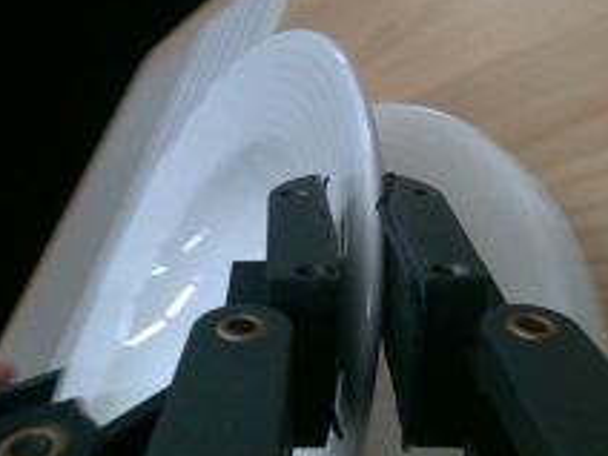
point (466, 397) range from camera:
8.2 centimeters
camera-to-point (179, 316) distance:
22.4 centimeters
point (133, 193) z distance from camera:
53.1 centimeters
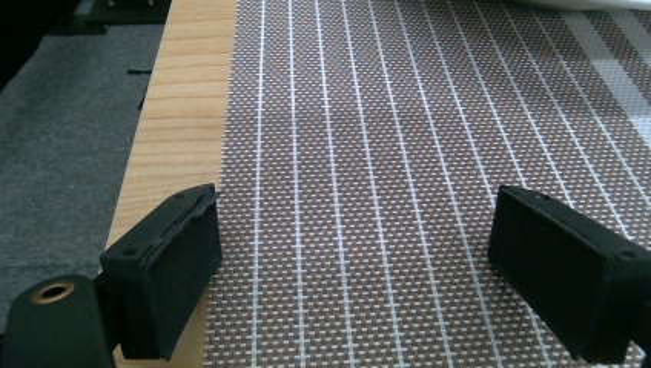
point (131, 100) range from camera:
93.5 centimeters
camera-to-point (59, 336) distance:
5.0 centimeters
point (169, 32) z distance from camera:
15.2 centimeters
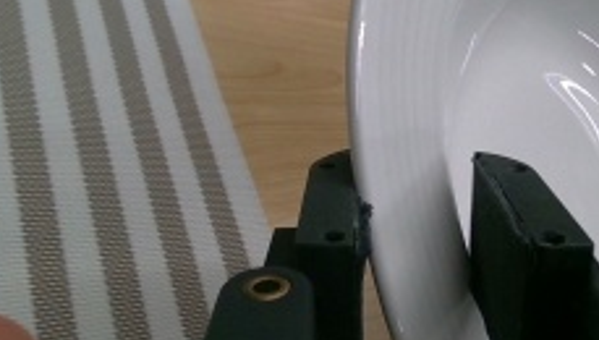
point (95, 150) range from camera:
23.0 centimeters
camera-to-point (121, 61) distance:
26.2 centimeters
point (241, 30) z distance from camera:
31.8 centimeters
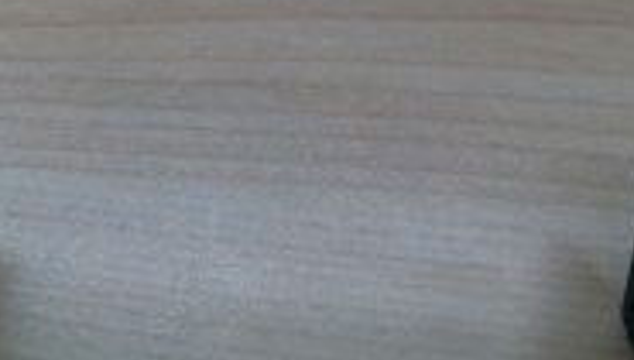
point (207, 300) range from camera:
10.4 centimeters
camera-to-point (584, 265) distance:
11.4 centimeters
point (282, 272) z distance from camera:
10.7 centimeters
